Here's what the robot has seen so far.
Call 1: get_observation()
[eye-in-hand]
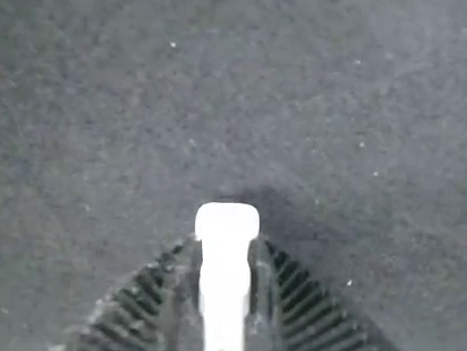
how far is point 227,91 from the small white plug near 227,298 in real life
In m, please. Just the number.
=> 0.048
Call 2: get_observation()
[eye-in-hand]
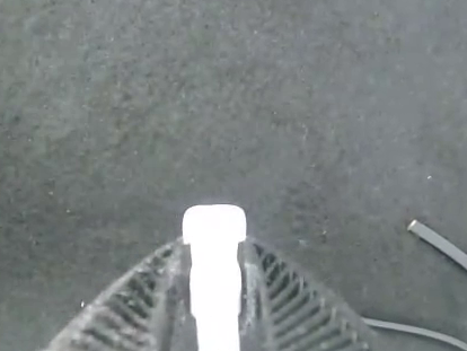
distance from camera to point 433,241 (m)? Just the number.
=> 0.191
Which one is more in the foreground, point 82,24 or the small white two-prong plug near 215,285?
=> small white two-prong plug near 215,285
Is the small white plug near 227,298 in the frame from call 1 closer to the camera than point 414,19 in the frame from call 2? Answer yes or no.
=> Yes
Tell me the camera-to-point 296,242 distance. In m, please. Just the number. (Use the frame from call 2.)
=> 0.186
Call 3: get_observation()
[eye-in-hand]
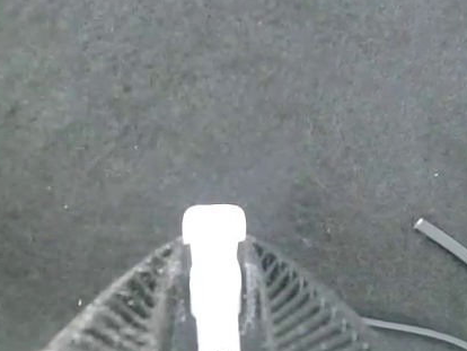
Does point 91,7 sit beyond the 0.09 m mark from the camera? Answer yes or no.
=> Yes
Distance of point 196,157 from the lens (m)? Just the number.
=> 0.178
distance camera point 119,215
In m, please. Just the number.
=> 0.175
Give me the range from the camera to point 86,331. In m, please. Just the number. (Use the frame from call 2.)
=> 0.098
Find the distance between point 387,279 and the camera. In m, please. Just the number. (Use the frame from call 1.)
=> 0.128
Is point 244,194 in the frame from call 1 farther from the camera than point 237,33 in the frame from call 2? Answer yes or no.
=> No
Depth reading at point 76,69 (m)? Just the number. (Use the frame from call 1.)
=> 0.109
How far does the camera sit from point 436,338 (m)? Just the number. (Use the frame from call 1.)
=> 0.136
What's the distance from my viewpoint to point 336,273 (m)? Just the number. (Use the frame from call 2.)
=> 0.188
